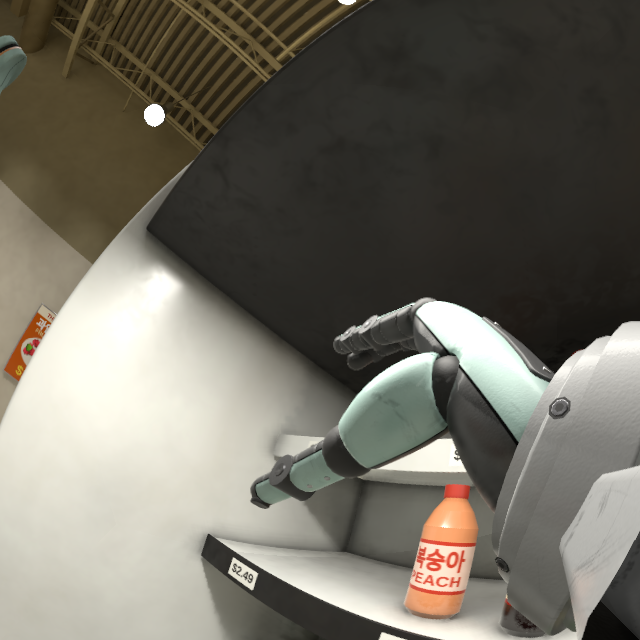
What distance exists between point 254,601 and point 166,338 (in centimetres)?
52.7

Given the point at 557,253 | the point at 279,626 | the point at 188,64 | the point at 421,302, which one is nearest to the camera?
the point at 421,302

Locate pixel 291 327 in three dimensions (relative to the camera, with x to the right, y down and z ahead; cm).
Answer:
(-5.3, 1.4, 55.9)

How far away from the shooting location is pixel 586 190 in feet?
0.654

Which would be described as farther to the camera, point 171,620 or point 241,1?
point 241,1

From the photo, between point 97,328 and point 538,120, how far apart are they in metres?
0.568

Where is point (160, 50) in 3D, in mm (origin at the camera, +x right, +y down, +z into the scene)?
(-2357, -3983, 2727)

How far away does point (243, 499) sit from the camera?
1.494ft

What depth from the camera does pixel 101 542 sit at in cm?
26.1

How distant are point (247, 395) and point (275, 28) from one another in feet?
13.883

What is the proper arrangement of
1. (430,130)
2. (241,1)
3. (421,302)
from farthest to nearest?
(241,1), (430,130), (421,302)

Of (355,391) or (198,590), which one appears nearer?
(198,590)

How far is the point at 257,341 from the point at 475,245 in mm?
412

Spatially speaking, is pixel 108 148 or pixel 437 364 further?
pixel 108 148

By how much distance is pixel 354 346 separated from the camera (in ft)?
0.539

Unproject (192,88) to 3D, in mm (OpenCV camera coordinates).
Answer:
(-1927, -3500, 3328)

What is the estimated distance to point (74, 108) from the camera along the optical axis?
256.2cm

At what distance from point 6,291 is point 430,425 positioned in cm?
385.5

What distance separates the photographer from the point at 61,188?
251.2cm

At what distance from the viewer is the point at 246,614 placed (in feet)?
1.207

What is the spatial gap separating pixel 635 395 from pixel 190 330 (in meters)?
0.510

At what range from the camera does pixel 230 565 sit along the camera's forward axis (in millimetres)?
316

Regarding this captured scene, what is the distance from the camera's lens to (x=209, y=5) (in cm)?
214.8
